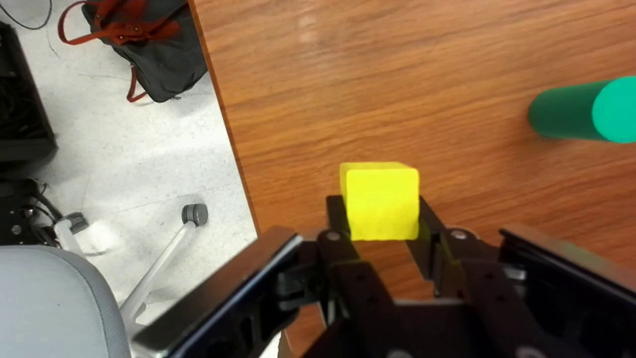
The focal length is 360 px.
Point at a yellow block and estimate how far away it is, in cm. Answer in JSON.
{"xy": [378, 184], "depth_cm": 15.4}
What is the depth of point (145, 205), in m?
1.096
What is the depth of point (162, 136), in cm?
105.5
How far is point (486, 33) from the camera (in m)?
0.224
